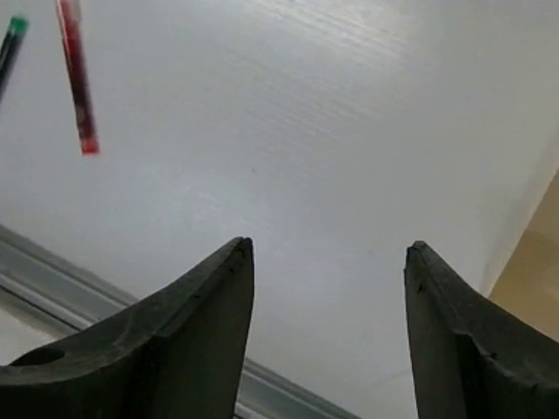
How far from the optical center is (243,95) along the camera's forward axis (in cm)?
40.5

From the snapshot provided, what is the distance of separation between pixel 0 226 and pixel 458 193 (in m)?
0.37

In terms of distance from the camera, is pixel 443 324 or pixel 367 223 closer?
pixel 443 324

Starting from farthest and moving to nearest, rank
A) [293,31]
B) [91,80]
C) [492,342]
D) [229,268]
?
[91,80]
[293,31]
[229,268]
[492,342]

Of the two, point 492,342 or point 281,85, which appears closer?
point 492,342

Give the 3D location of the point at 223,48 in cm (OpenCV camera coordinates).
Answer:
(-3.8, -11.1, 40.3)

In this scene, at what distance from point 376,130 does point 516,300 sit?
0.463ft

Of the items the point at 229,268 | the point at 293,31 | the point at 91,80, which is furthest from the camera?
the point at 91,80

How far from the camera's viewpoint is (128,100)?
0.44 m

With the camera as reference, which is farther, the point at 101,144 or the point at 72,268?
the point at 72,268

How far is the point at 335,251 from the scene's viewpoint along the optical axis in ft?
1.33

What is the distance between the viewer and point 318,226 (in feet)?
1.33

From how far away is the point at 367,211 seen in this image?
1.279 ft

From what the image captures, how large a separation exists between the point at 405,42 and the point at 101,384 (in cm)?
33.2

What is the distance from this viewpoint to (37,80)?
18.27 inches

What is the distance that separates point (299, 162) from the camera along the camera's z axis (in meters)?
0.40

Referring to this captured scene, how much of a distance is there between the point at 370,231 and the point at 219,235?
114 mm

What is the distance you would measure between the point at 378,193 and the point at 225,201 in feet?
0.37

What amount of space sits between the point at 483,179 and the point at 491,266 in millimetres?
57

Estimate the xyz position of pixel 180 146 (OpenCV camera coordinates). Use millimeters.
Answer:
(-70, -46, 431)

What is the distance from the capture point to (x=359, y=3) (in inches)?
14.28

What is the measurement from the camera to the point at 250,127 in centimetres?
40.8

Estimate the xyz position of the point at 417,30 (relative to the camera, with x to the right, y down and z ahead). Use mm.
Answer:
(86, -112, 353)
